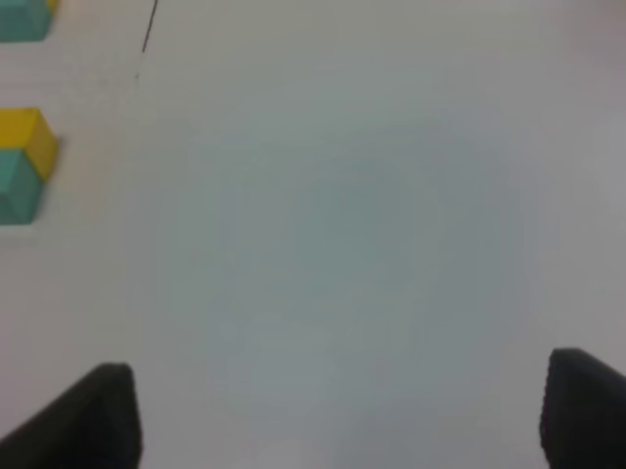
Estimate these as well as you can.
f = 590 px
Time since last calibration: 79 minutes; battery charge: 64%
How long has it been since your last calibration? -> It has been 79 minutes since my last calibration.
Which has the larger distance to the camera, the point at (485, 224) or the point at (564, 55)? Use a full sentence. -> Of the point at (485, 224) and the point at (564, 55), the more distant from the viewpoint is the point at (564, 55).
Which is at a greater distance from the camera, the point at (439, 340) or the yellow cube located at (24, 132)? Use a full sentence. -> Of the point at (439, 340) and the yellow cube located at (24, 132), the more distant from the viewpoint is the yellow cube located at (24, 132).
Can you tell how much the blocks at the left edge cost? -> No, I can't tell their price from the photo.
How far off is the point at (315, 432) from whoever took this picture? Report lengths in m. Use a full sentence. -> The camera sees the point at (315, 432) at a depth of 0.342 meters.
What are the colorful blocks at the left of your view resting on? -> They are resting on a pale, smooth surface.
So which is further, the point at (202, 184) or the point at (276, 308)? Use a full sentence. -> Seen from the camera, of the point at (202, 184) and the point at (276, 308) the further one is the point at (202, 184).
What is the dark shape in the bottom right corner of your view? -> It looks like the tip of one of my gripper's fingers.
